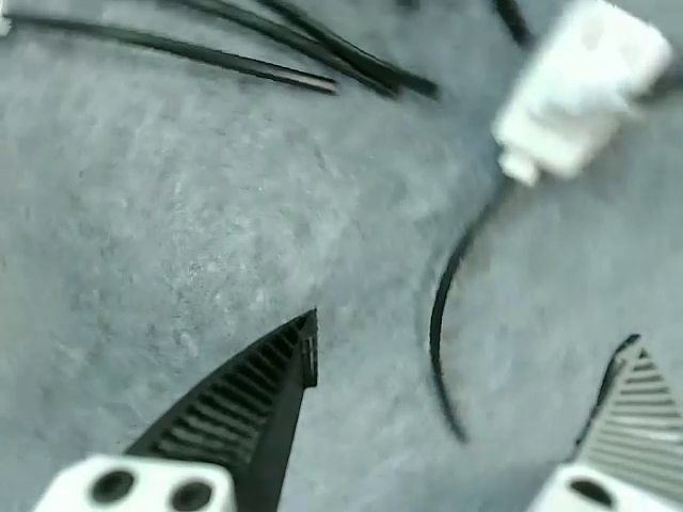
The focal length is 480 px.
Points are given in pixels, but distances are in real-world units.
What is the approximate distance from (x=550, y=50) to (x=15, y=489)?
0.327 m

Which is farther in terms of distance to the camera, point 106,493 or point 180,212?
point 180,212

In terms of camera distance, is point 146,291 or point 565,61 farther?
point 146,291

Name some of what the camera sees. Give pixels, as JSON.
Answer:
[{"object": "white socket", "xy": [576, 91]}]

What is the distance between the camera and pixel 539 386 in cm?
19.5

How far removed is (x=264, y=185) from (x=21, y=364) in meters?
0.154

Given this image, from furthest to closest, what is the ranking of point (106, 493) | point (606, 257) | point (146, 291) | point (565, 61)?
point (146, 291), point (606, 257), point (565, 61), point (106, 493)

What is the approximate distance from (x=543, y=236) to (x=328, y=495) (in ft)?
0.502

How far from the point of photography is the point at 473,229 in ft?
0.598

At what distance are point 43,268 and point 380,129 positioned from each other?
0.161 metres

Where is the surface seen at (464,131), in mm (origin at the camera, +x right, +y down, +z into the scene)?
(44, -45, 173)

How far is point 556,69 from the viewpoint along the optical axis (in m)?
0.158

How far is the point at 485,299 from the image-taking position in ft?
0.621

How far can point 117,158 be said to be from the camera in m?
0.196

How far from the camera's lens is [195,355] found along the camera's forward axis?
215mm

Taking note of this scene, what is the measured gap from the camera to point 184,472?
74mm

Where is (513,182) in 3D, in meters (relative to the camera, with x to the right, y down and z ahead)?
(0.062, -0.027, 0.175)

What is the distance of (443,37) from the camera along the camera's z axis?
0.166 meters
